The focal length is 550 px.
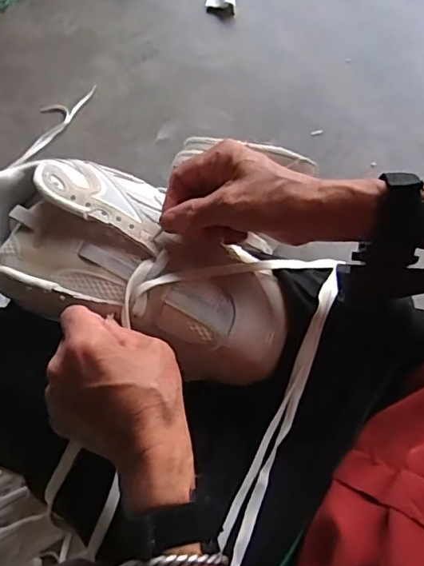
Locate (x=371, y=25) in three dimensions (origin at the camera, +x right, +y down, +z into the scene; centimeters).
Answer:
(38.7, -61.9, 132.4)

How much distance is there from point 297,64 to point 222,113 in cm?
22.2

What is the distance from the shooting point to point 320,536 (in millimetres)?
356

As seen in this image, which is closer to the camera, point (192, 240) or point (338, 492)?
point (338, 492)

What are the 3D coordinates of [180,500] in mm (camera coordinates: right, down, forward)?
(-17, 116, 288)

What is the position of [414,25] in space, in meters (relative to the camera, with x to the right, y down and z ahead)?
(0.489, -0.617, 1.316)

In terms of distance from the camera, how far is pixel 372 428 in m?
0.377

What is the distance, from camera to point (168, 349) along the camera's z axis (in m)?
0.355

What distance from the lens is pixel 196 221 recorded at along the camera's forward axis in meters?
0.394

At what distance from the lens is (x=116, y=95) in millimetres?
1245

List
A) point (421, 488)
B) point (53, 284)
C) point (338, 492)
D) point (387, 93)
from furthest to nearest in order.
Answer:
point (387, 93), point (53, 284), point (338, 492), point (421, 488)

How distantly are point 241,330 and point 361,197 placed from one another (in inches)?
4.98

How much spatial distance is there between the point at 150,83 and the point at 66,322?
103.7cm

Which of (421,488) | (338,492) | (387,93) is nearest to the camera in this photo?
(421,488)

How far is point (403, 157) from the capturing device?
1.159 meters

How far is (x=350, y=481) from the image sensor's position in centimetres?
36.2

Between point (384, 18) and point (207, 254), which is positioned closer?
point (207, 254)

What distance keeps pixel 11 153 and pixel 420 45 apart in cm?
97.1

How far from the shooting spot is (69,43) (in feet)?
4.248

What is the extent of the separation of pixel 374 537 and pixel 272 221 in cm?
21.6

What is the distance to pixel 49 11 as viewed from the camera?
1346mm

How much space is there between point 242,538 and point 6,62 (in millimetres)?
1222

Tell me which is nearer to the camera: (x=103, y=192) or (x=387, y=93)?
(x=103, y=192)
